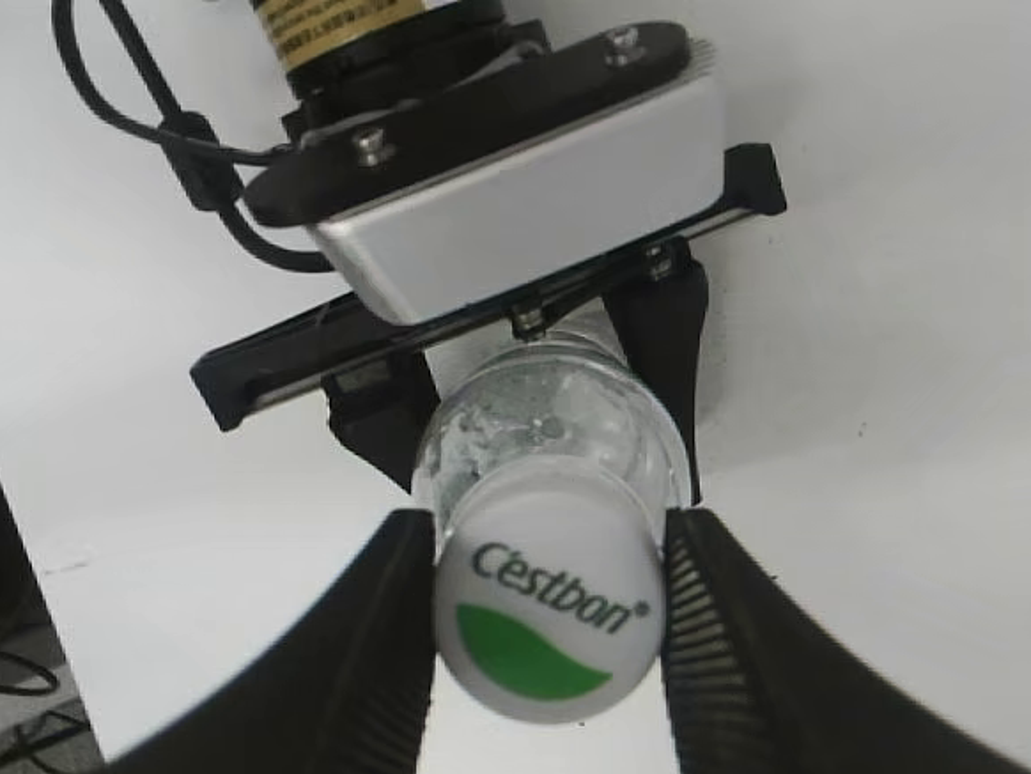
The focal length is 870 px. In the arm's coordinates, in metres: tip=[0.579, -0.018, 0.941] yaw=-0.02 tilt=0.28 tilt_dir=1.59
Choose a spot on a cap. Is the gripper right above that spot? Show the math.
Cap: pixel (542, 611)
Going straight down, the gripper lands at: (552, 575)
Offset right in the image ≈ -0.001 m
Offset up in the image ≈ 0.001 m
Image right, in the arm's axes = (cos(yaw), sin(yaw)) = (cos(-0.02), sin(-0.02)) = (1.000, -0.020)
Image up, in the arm's axes = (-sin(yaw), cos(yaw)) = (0.020, 1.000)
Move = offset right × image right + offset up × image up = -0.001 × (1.000, -0.020) + 0.001 × (0.020, 1.000) = (-0.001, 0.001) m
New position = tip + move = (0.579, -0.018) + (-0.001, 0.001) = (0.578, -0.017) m
Length of the move = √((-0.001)² + 0.001²) = 0.001 m
Lined up (within 0.02 m)? 0.001 < 0.02, so yes
